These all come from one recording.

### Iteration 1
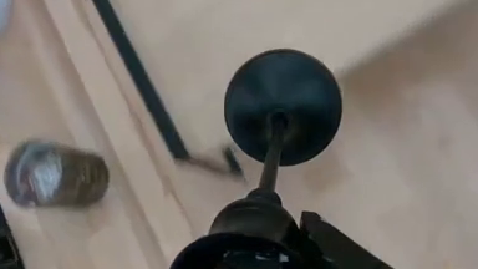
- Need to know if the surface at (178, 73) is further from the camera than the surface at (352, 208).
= No

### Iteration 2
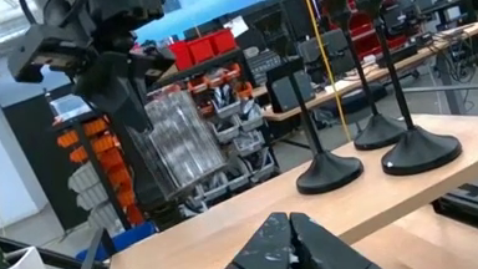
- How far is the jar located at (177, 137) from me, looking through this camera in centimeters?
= 39.7
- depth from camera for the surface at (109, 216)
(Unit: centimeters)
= 304.1
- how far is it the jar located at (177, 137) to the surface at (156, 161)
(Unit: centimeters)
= 3.4

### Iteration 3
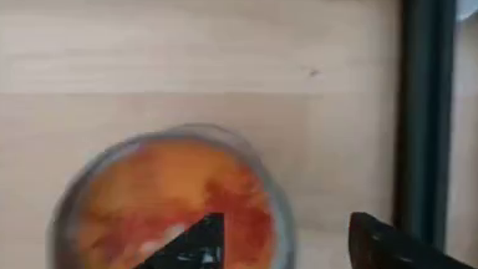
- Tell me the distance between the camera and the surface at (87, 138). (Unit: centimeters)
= 21.1
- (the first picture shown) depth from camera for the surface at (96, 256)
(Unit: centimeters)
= 49.5
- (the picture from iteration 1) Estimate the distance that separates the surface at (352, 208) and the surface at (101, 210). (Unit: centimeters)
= 30.7
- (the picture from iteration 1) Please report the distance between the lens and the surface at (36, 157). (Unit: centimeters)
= 44.0
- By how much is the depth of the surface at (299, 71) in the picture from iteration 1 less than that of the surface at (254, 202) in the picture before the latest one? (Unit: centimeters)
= 25.3
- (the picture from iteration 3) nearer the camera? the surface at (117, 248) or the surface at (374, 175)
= surface at (117, 248)
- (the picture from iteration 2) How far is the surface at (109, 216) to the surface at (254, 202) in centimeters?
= 285.9
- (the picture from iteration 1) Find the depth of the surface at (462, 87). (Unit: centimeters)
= 42.8
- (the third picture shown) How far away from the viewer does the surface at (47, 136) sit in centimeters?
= 21.1
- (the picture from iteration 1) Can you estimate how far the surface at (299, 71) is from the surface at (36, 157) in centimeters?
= 37.2
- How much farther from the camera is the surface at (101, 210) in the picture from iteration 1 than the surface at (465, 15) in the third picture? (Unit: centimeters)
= 30.6
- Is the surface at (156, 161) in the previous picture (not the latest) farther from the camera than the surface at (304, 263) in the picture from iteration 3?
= Yes
